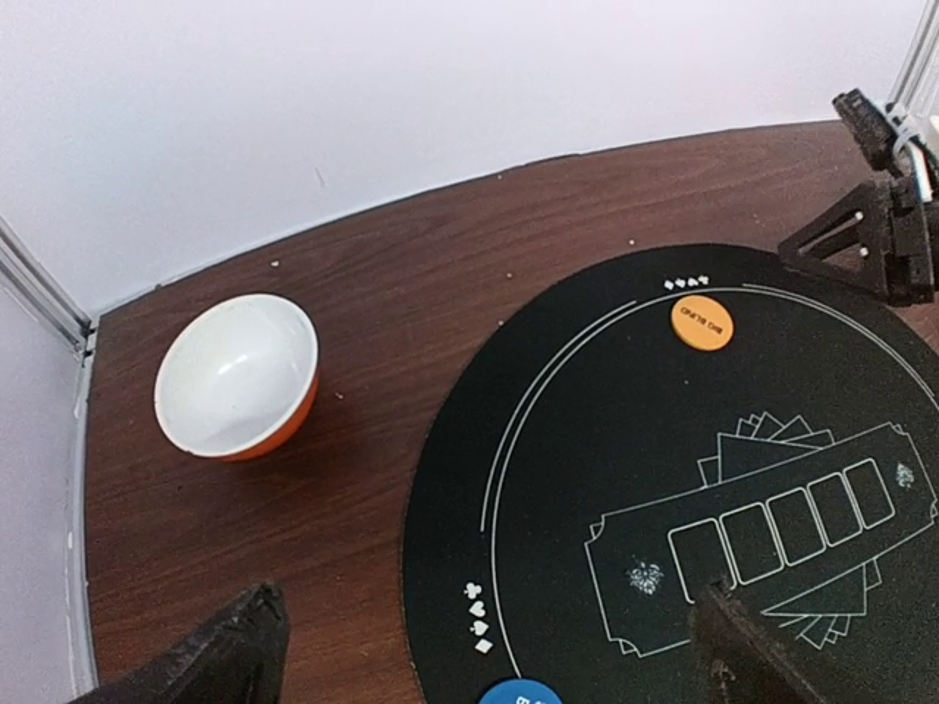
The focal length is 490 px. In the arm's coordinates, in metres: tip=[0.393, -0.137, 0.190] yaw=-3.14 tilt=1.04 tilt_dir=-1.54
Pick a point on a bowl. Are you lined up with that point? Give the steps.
Bowl: pixel (239, 373)
Where the gripper would land if lowered straight down: (507, 647)
Gap right in the picture ~ -0.183 m
Gap up in the picture ~ 0.166 m
Picture right, in the arm's axes = (cos(yaw), sin(yaw)) = (cos(-3.14), sin(-3.14)) = (-1.000, -0.002)
Picture up, in the arm's axes = (-sin(yaw), cos(yaw)) = (0.002, -1.000)
Move = gap right * picture right + gap up * picture up = -0.183 * (-1.000, -0.002) + 0.166 * (0.002, -1.000) = (0.183, -0.166) m
Goal = tip + move = (0.393, -0.137) + (0.183, -0.166) = (0.576, -0.303) m
Length of the move = sqrt(0.183**2 + (-0.166)**2) = 0.247 m
Lined up (within 0.02 m)? 0.247 >= 0.02, so no
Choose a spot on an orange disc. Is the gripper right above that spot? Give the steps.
Orange disc: pixel (702, 323)
Where the gripper would land if lowered straight down: (507, 647)
Gap right in the picture ~ 0.149 m
Gap up in the picture ~ 0.212 m
Picture right, in the arm's axes = (cos(yaw), sin(yaw)) = (cos(-3.14), sin(-3.14)) = (-1.000, -0.002)
Picture up, in the arm's axes = (-sin(yaw), cos(yaw)) = (0.002, -1.000)
Move = gap right * picture right + gap up * picture up = 0.149 * (-1.000, -0.002) + 0.212 * (0.002, -1.000) = (-0.149, -0.212) m
Goal = tip + move = (0.393, -0.137) + (-0.149, -0.212) = (0.244, -0.349) m
Length of the move = sqrt((-0.149)**2 + (-0.212)**2) = 0.259 m
Lined up (within 0.02 m)? 0.259 >= 0.02, so no
